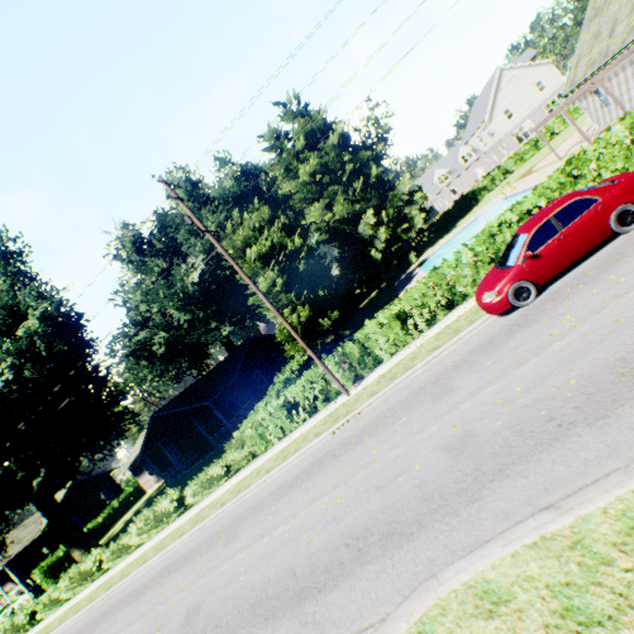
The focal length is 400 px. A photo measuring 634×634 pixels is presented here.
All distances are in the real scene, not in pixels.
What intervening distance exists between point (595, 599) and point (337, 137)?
4836 cm

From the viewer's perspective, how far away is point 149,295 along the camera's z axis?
4849 centimetres

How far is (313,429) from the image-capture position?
642 inches

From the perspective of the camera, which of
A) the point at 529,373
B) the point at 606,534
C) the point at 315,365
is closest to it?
the point at 606,534

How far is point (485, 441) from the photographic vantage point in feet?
24.6

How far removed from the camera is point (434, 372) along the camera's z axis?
40.7ft

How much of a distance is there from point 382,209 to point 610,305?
4236 centimetres

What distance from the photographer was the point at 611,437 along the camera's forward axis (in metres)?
5.60

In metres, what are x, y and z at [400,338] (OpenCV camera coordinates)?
(3.37, 0.90, 16.84)

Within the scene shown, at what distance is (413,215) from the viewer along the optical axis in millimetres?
45677

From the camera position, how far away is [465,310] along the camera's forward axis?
15.4 meters

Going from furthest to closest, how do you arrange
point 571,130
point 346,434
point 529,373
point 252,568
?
point 571,130, point 346,434, point 252,568, point 529,373

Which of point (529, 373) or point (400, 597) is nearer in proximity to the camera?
point (400, 597)

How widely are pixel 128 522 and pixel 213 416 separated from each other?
38.8 ft

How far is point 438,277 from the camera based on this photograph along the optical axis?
16.3 meters

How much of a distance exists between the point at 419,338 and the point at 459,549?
11383 millimetres

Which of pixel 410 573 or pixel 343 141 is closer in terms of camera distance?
pixel 410 573

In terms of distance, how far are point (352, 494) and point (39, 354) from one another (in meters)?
24.0

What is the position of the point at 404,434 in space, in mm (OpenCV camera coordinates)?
(2138, 2933, 10118)

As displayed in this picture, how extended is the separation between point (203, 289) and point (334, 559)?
134ft

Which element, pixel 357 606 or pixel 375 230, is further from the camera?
pixel 375 230

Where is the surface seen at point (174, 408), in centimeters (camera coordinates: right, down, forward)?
(-1194, 757, 3269)

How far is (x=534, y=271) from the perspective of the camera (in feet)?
37.7
